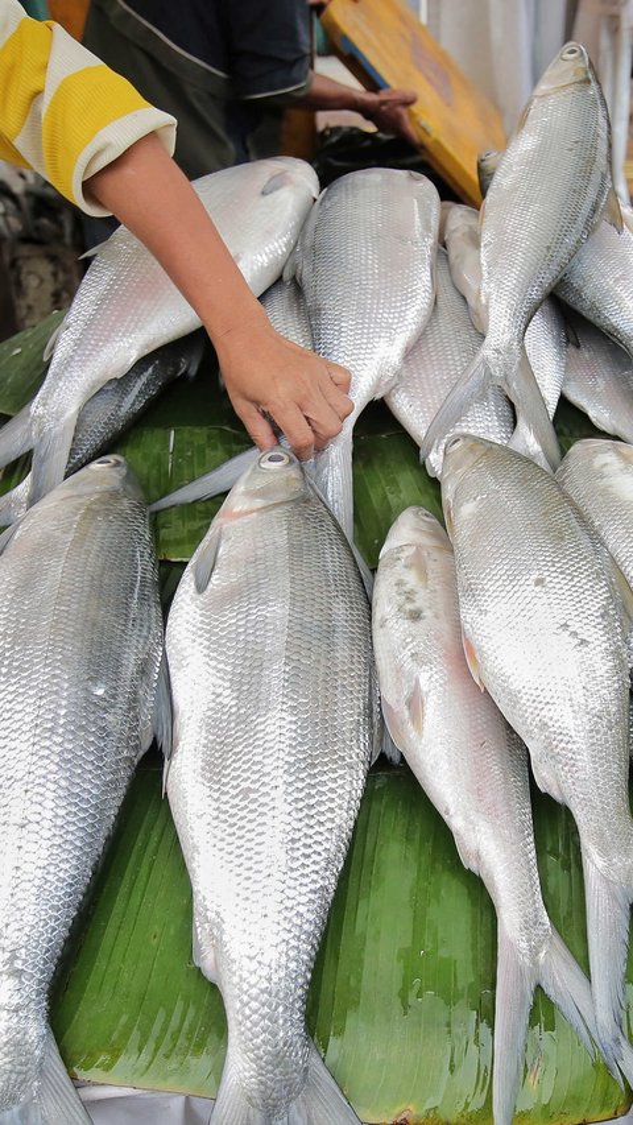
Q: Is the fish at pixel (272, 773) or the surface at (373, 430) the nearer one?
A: It looks like the fish at pixel (272, 773) is nearer.
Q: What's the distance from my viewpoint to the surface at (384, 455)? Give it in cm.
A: 111.9 centimeters.
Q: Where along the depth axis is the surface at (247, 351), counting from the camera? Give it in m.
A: 0.911 meters.
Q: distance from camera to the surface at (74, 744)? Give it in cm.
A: The camera is 80.5 centimeters from the surface at (74, 744).
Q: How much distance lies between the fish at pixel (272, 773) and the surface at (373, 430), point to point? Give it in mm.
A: That's roughly 470 millimeters.
